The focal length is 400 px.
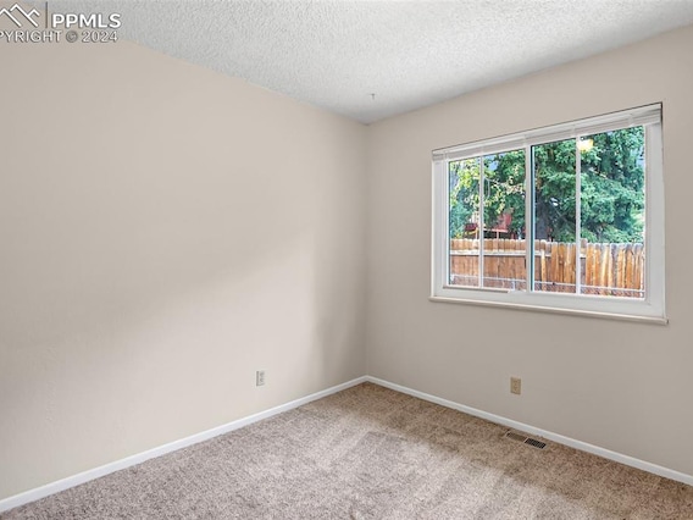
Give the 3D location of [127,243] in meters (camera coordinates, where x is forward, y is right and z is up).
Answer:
(2.30, -1.24, 0.09)

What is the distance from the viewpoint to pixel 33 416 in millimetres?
2010

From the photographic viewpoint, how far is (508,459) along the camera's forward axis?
2.32 meters

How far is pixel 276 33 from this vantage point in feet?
7.15

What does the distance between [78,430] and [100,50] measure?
2028 millimetres

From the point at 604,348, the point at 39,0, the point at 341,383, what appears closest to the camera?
the point at 39,0

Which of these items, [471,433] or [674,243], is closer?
[674,243]

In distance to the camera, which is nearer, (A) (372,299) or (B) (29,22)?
(B) (29,22)

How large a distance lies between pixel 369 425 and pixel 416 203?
1.78 m

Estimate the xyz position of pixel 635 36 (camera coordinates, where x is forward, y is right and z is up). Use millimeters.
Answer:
(2113, 1575, 1221)

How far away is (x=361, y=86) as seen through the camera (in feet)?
9.30

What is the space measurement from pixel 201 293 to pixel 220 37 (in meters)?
1.52

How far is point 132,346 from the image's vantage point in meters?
2.32

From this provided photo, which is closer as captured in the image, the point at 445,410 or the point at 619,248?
the point at 619,248

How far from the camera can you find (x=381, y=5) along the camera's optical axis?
1916 millimetres

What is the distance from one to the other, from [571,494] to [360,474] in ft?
3.57

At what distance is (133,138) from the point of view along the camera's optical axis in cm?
232

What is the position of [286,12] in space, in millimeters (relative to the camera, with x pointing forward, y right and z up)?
(1984, -299, 1230)

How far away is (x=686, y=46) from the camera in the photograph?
6.64ft

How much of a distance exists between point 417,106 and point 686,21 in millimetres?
1696

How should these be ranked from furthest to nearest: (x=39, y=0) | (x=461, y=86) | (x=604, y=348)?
(x=461, y=86)
(x=604, y=348)
(x=39, y=0)

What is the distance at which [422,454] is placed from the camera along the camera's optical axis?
2.40m

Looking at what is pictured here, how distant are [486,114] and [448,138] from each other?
338 millimetres
